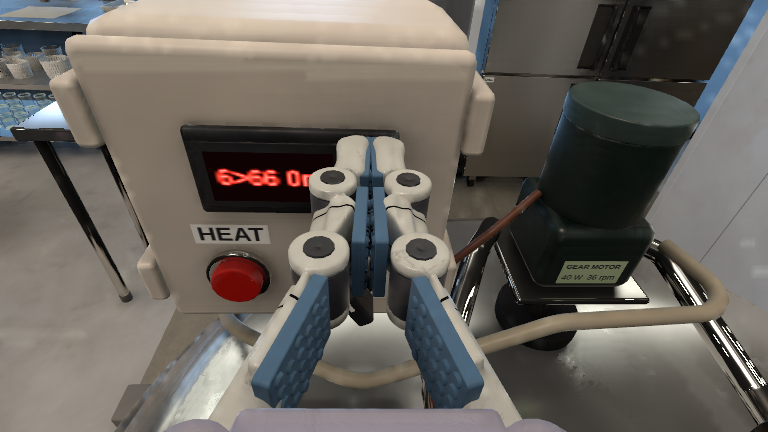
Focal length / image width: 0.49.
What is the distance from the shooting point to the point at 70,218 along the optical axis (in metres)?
2.042

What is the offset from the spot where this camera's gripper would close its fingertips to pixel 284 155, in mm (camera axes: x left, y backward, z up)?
(35, -16, 13)

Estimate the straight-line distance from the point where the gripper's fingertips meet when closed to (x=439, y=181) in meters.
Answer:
0.046

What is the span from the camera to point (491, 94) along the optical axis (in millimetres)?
150

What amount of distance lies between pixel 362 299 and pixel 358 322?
12mm

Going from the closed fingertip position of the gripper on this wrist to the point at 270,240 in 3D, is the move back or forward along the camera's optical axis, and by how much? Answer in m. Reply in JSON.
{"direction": "forward", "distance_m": 0.051}

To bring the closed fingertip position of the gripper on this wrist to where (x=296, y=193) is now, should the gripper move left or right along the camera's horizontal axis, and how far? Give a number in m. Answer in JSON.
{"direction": "left", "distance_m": 0.033}

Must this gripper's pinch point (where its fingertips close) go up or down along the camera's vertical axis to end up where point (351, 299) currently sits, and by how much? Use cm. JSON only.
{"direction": "down", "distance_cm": 5.0}

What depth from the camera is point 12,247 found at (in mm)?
1853

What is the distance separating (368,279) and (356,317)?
0.020 metres

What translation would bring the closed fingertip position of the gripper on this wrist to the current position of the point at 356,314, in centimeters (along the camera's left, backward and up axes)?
(0.8, -4.6, -5.9)

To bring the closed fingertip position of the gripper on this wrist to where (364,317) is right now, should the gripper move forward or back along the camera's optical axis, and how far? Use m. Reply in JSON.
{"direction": "forward", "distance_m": 0.047}

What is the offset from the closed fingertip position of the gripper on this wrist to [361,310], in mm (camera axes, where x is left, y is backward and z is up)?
(6, -44, -56)

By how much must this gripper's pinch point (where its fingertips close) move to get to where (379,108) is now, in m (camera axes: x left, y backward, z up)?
(-0.003, -0.012, 0.031)

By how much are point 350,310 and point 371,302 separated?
0.017 m

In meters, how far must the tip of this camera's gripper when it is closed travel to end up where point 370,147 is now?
0.013

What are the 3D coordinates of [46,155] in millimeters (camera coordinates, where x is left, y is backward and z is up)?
(1055, -1204, 189)

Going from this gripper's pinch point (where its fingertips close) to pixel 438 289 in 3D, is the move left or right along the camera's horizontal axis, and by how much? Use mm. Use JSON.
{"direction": "right", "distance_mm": 17}

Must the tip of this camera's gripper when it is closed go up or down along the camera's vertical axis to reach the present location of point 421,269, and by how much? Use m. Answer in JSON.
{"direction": "down", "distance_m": 0.024}

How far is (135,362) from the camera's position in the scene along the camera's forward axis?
141.9cm
